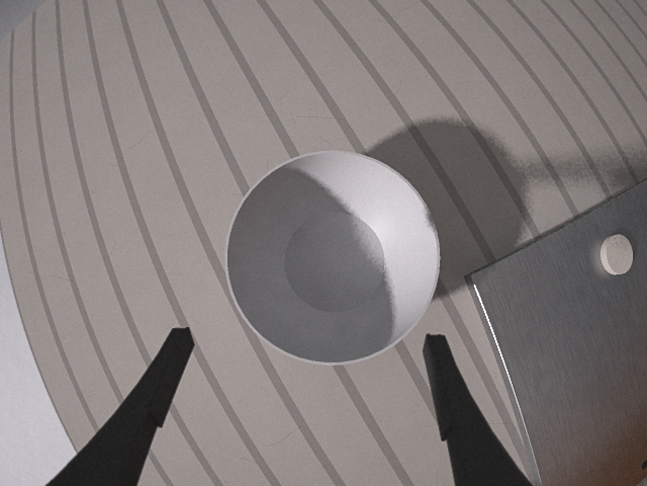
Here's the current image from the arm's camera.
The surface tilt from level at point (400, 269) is 46 degrees.
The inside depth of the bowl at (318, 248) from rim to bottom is 38 mm.
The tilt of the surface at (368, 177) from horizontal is 67 degrees.
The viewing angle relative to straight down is 9 degrees.
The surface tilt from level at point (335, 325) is 44 degrees.
